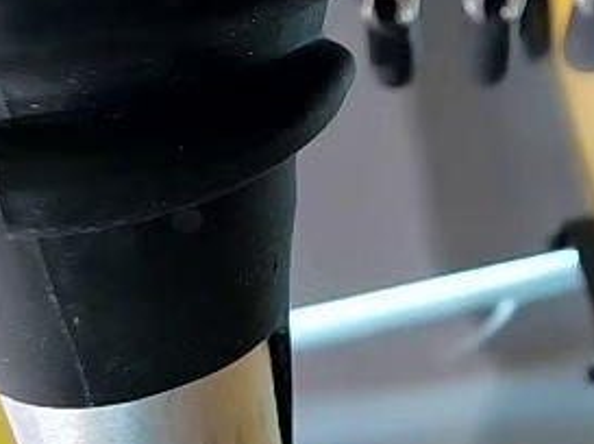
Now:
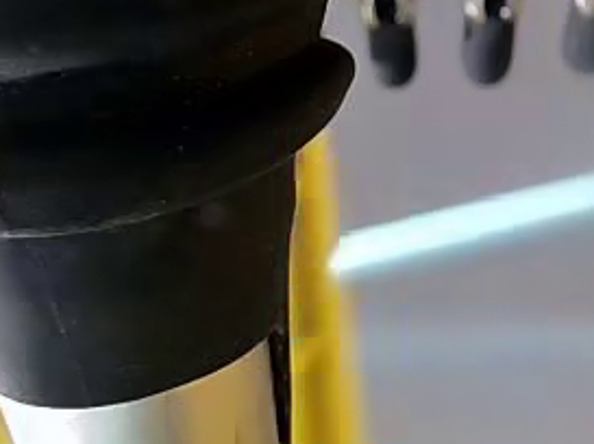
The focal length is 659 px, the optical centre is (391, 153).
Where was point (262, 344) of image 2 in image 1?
on the gripper
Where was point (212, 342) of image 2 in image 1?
on the gripper
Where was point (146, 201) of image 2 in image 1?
on the gripper
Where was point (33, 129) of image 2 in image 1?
on the gripper
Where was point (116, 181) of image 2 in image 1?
on the gripper
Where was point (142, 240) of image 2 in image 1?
on the gripper
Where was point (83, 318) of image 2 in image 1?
on the gripper
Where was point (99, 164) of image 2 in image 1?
on the gripper
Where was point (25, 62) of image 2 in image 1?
on the gripper
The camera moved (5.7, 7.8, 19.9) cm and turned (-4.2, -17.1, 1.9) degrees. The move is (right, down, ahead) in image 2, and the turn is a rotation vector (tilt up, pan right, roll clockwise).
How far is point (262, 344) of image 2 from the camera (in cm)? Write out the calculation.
Match in image 1: it moves with the camera, so can't triangulate
Depth by eye ≈ 8.6 cm
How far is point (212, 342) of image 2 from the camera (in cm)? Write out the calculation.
Match in image 1: it moves with the camera, so can't triangulate
Depth by eye ≈ 8.0 cm
